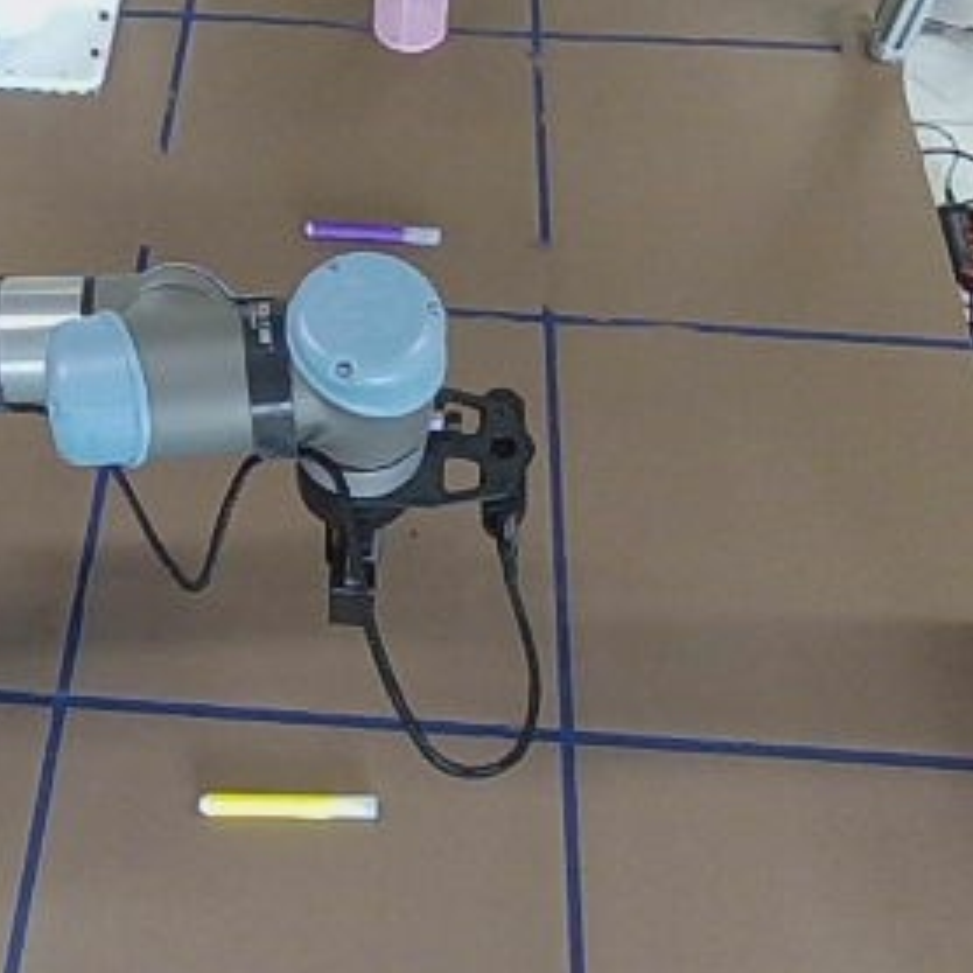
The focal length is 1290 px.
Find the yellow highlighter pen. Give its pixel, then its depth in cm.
(316, 806), 97.3 cm
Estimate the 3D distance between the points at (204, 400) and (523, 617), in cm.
54.7
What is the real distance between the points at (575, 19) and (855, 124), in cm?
32.7
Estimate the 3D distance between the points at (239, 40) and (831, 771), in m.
0.948
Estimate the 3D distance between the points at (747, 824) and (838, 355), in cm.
46.1
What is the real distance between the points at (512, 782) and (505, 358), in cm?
39.5
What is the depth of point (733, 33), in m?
1.474
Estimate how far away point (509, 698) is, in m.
1.027
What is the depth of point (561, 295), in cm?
126.0
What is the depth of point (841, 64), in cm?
144.3
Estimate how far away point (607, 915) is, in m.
0.934
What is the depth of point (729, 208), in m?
1.324
